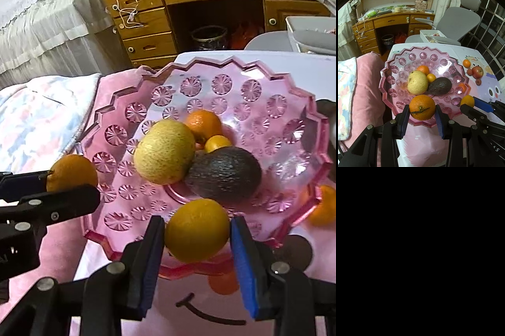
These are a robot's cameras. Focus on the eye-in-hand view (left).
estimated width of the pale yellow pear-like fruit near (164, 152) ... 5.8 cm
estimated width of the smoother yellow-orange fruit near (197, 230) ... 3.6 cm
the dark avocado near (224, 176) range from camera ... 21.5 cm
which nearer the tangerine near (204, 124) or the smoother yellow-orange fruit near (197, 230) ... the smoother yellow-orange fruit
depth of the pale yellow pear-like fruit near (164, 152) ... 24.0 cm
